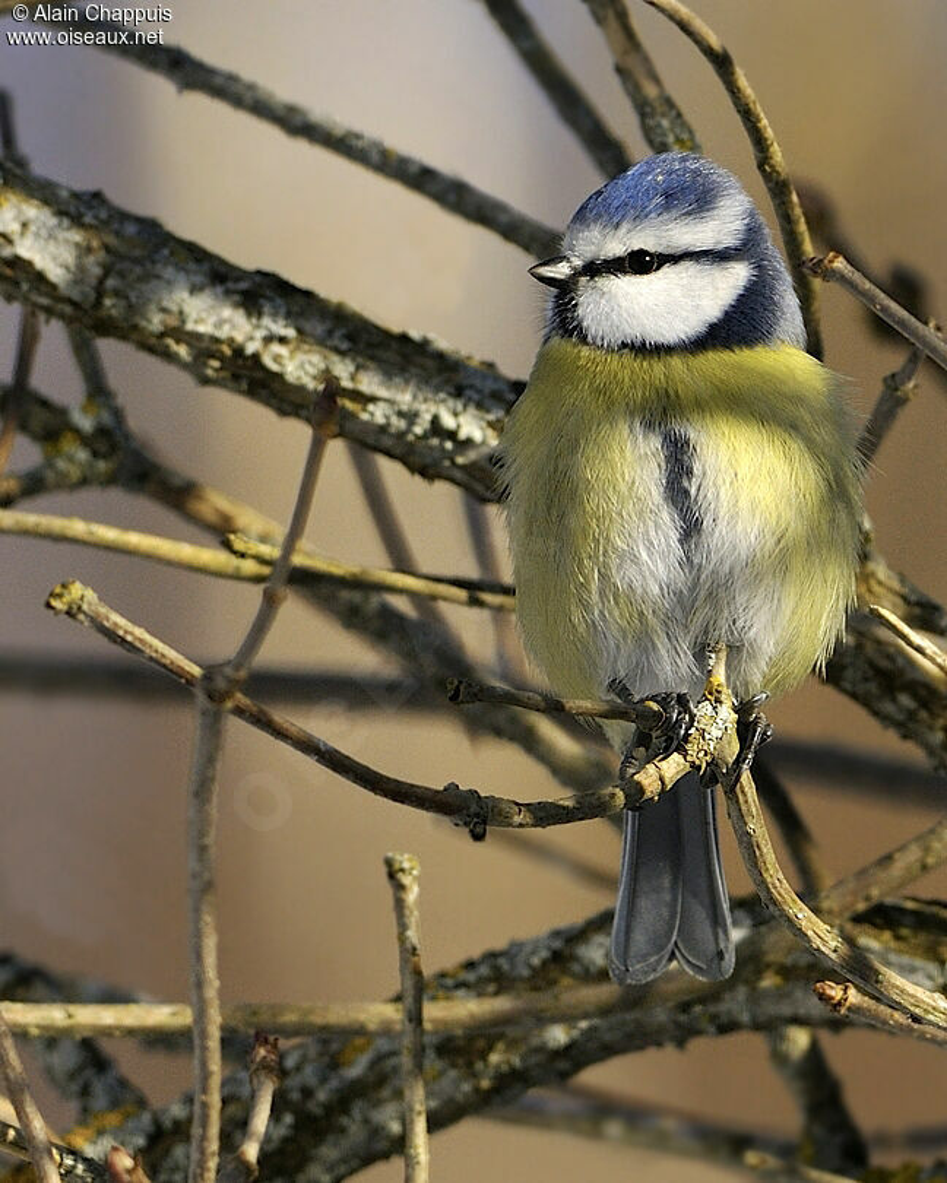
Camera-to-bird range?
33.6 centimeters.

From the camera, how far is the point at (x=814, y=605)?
34.0 centimeters.

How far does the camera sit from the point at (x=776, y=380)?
34.6 centimeters.

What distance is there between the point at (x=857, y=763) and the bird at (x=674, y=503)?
9.5 centimeters.

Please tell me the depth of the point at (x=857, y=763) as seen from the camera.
41.1 centimeters.

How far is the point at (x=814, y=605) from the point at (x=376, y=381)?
7.7 centimeters.

